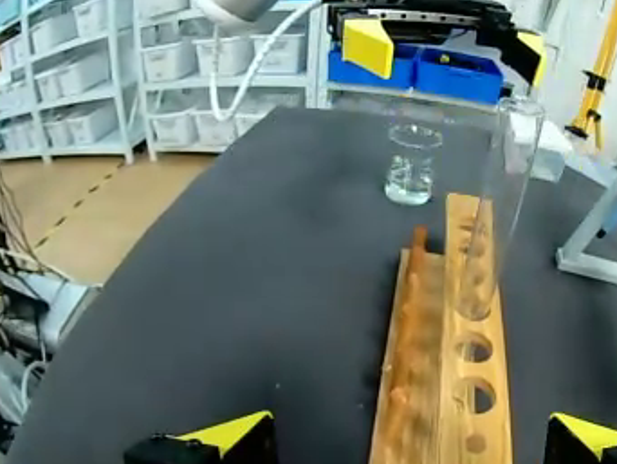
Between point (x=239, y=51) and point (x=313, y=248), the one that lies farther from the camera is point (x=239, y=51).
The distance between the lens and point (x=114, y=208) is 2.0 metres.
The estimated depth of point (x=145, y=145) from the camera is 2.7 metres.
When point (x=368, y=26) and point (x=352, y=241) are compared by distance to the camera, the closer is point (x=368, y=26).
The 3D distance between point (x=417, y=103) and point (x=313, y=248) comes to 1.9 metres.
